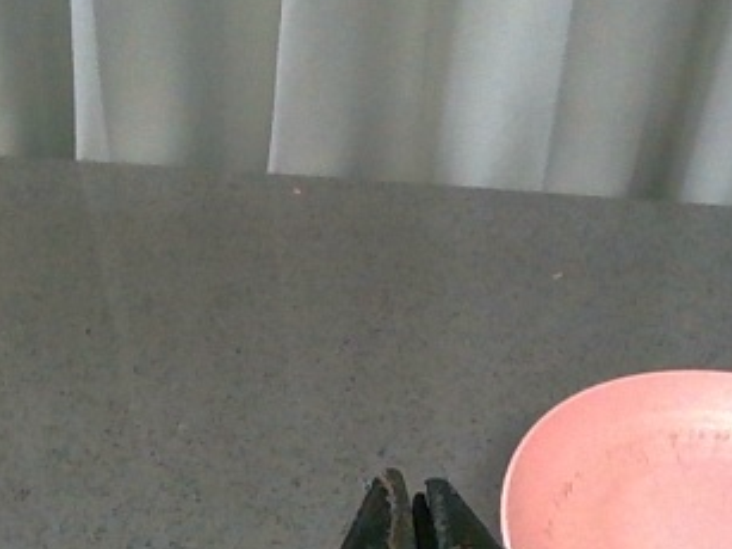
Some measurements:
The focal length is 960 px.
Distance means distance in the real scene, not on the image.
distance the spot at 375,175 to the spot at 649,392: 0.322 meters
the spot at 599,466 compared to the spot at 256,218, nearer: the spot at 599,466
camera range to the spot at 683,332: 0.558 meters
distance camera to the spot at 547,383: 0.510 meters
